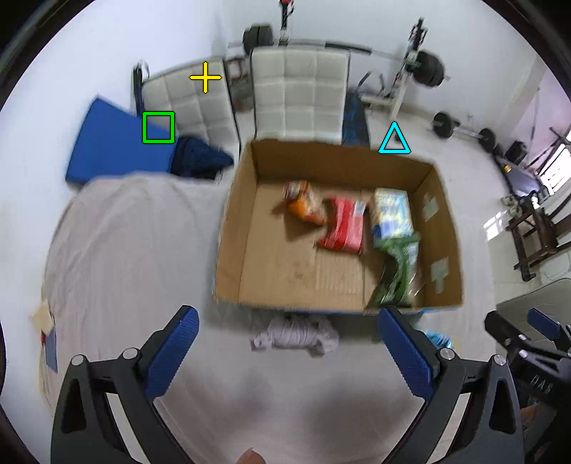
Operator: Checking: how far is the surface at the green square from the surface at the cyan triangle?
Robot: 139.4 cm
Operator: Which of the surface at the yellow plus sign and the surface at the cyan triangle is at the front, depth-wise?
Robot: the surface at the yellow plus sign
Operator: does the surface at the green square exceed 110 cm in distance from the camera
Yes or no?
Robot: no
